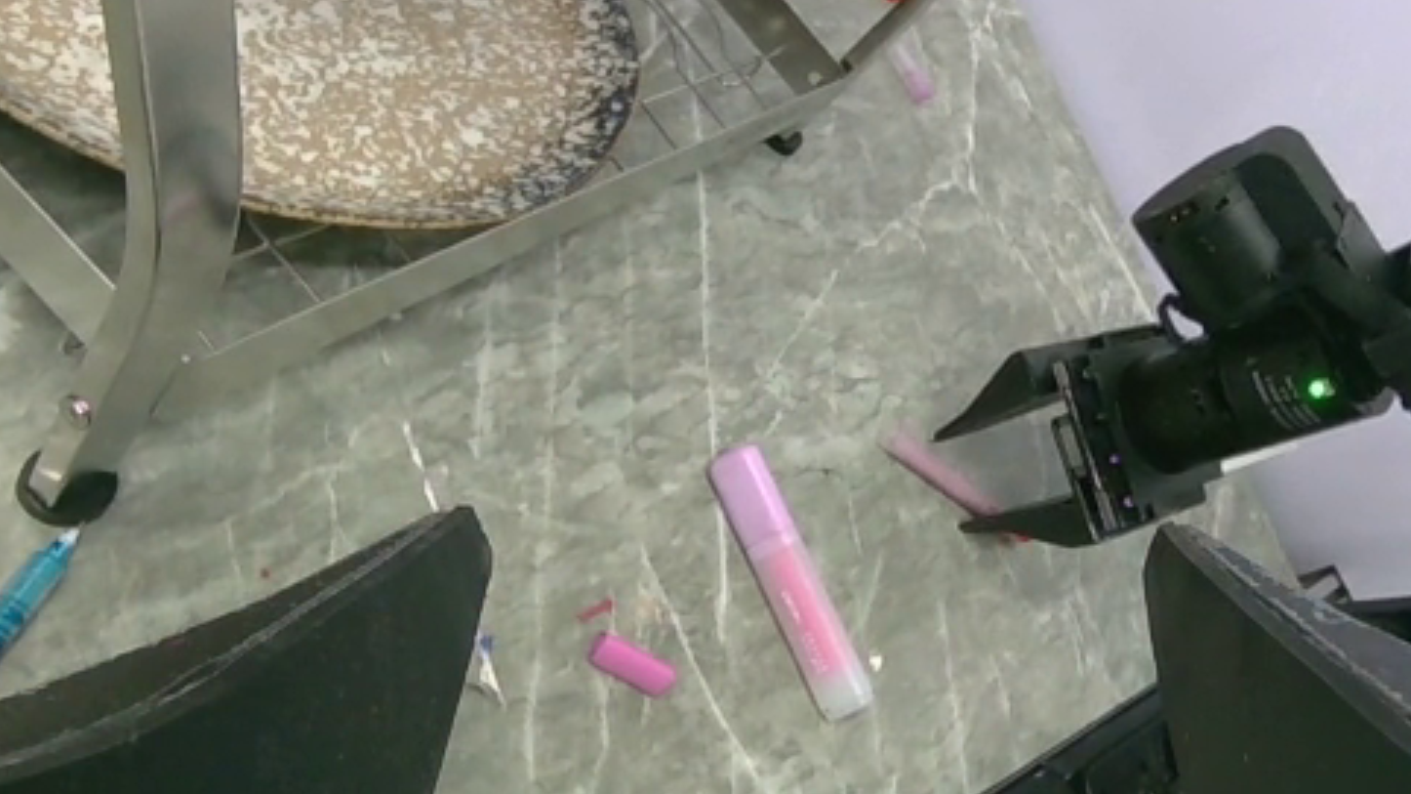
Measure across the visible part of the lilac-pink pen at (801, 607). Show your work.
Physical size ≈ 11.7 cm
Edges: (728, 453), (852, 712)
Size in the image = √((852 - 728)² + (712 - 453)²) = 287 px
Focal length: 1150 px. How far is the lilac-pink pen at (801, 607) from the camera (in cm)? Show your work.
Depth = focal length × physical size / size in the image = 1150 × 11.7 / 287 = 46.9 cm
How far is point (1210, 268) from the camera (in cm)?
44.1
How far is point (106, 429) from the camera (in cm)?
28.7
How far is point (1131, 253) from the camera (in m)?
0.845
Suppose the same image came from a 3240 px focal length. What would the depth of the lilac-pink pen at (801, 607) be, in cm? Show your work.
Depth = focal length × physical size / size in the image = 3240 × 11.7 / 287 = 132.1 cm
